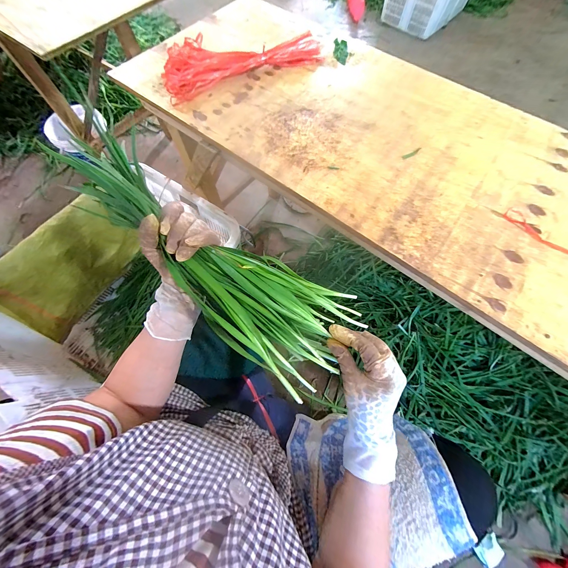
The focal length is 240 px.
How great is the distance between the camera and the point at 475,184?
0.417 metres

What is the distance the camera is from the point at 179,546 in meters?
0.186

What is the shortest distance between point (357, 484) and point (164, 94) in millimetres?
751

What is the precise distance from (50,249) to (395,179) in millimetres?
885

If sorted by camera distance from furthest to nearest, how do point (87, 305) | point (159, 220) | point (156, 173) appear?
1. point (87, 305)
2. point (156, 173)
3. point (159, 220)

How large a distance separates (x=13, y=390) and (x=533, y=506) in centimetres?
148.3

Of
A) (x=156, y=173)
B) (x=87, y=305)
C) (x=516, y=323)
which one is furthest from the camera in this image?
(x=87, y=305)

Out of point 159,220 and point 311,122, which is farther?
point 311,122

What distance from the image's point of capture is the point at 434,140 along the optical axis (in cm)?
44.5

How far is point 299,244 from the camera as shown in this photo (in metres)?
1.066

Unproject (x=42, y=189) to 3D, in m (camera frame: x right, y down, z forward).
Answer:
(-1.169, -0.457, 1.171)

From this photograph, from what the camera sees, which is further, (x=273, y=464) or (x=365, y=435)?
(x=273, y=464)

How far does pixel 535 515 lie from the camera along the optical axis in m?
0.723

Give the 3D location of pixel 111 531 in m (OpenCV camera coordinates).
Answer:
(-0.128, 0.184, 0.179)

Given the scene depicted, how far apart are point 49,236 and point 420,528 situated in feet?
3.287

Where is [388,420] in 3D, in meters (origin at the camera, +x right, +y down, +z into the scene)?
(0.125, 0.163, 0.288)

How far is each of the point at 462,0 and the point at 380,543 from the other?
3.016 meters

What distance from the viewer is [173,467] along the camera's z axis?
0.240m

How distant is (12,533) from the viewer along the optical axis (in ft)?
0.510

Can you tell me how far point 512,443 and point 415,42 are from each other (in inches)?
96.90

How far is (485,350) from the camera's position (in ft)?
2.434

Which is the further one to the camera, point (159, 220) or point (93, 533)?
point (159, 220)

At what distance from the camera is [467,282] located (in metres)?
0.347
